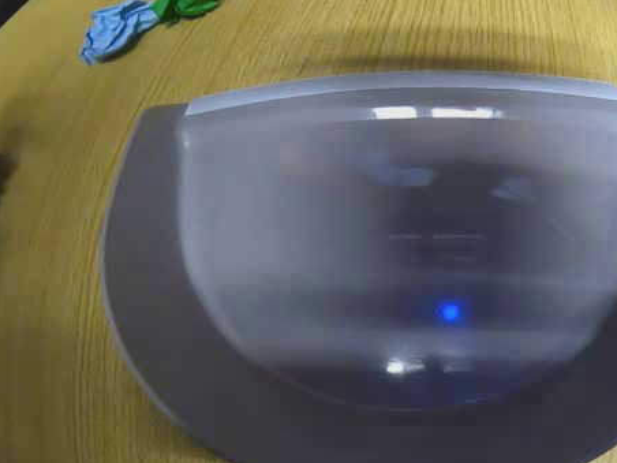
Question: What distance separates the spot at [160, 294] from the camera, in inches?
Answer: 6.2 in

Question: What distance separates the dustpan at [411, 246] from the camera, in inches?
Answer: 6.3 in

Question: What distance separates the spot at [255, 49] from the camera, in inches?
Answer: 9.1 in

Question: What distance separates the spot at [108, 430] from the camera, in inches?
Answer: 6.9 in

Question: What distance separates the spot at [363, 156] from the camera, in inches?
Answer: 6.7 in

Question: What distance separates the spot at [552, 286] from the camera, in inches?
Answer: 5.6 in

